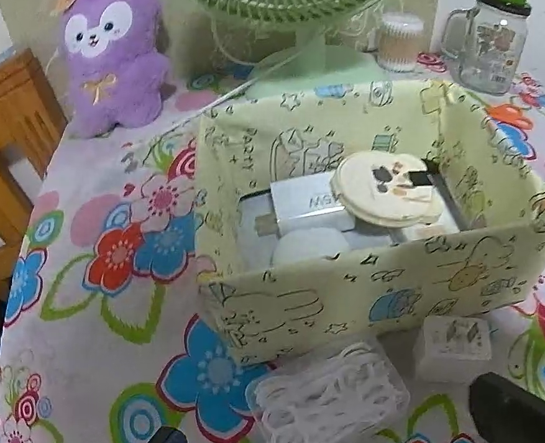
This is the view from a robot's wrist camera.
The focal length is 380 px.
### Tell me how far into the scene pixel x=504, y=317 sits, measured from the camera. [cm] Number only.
23.1

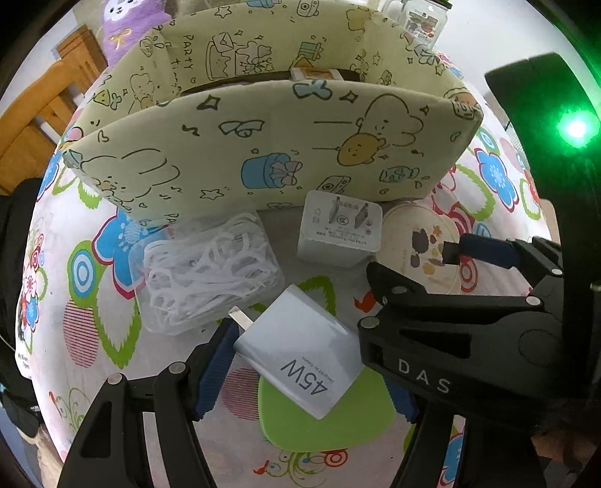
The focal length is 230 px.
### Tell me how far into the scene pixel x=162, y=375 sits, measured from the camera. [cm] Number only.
6.4

